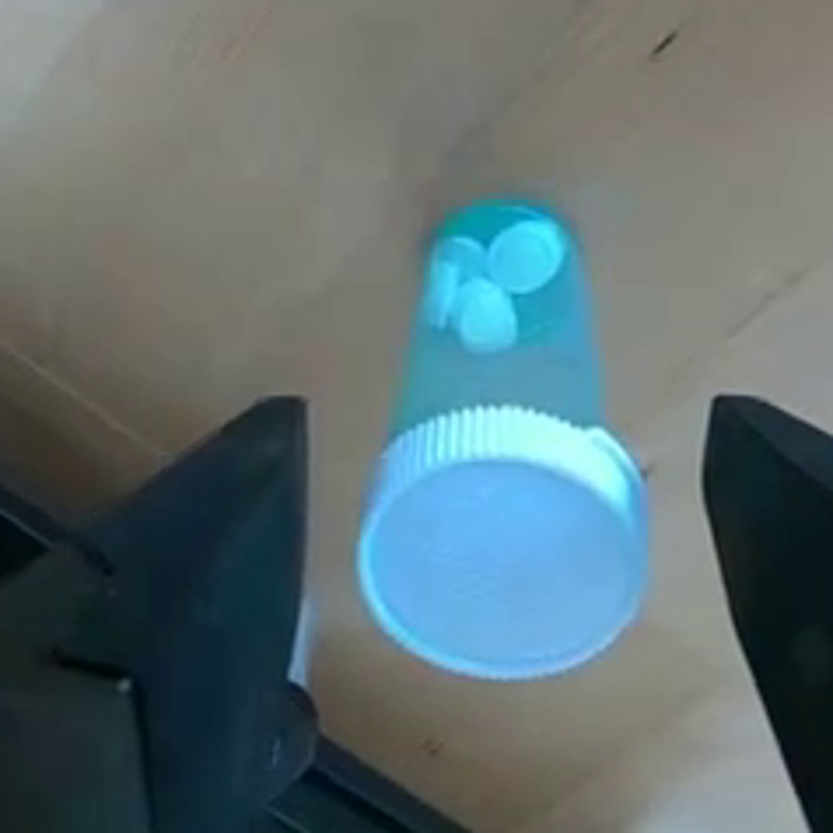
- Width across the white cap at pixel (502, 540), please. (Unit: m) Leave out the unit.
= 0.026
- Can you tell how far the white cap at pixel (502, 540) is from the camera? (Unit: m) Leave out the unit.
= 0.102
